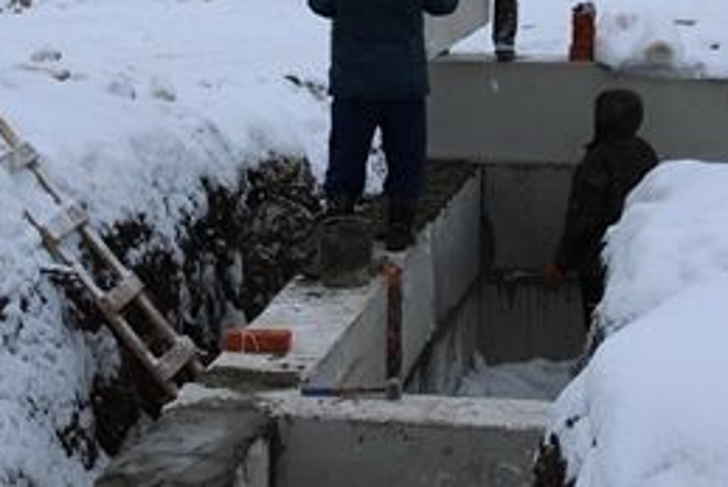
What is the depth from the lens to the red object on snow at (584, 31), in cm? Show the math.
Edges: (584, 1), (582, 62)
Actual size parallel to the image plane ≈ 31.3 cm
Size in pixels = √((584 - 582)² + (62 - 1)²) = 61 px
Focal length ≈ 1730 px
Depth = focal length × actual size / size in pixels = 1730 × 31.3 / 61 = 887.7 cm
